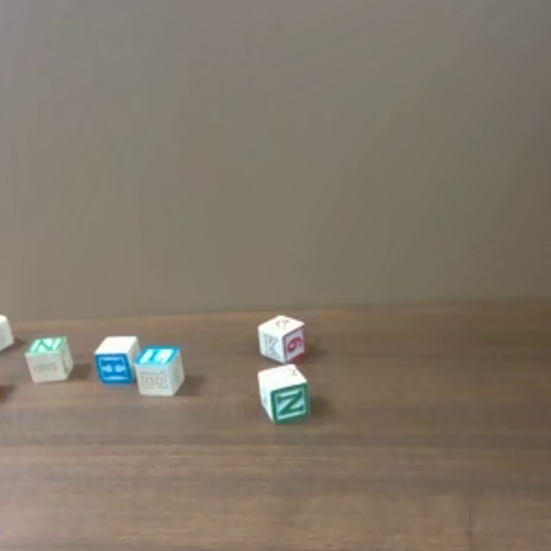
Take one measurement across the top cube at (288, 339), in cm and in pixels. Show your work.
Real span: about 4.1 cm
Edge pixels: (258, 339), (305, 339)
Span in the image = 305 - 258 = 47 px
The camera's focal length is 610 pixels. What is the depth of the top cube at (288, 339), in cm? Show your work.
Distance = focal length * real span / span in the image = 610 * 4.1 / 47 = 53.2 cm
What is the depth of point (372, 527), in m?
0.35
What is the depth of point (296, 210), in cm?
60.4
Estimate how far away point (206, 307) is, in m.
0.66
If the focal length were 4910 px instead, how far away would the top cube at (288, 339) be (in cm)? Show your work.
Distance = focal length * real span / span in the image = 4910 * 4.1 / 47 = 428.3 cm
